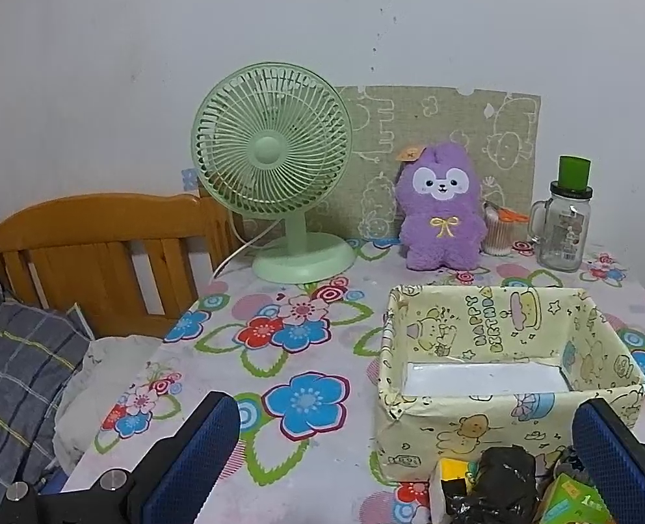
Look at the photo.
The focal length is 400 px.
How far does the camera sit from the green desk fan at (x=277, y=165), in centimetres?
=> about 49.8 centimetres
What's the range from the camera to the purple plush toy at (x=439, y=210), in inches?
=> about 23.3 inches
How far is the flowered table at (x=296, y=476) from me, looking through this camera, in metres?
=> about 0.294 metres
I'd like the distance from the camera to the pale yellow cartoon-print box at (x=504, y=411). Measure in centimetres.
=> about 21.9 centimetres
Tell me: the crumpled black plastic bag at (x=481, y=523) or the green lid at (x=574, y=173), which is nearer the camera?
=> the crumpled black plastic bag
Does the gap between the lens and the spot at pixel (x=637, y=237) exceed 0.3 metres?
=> yes
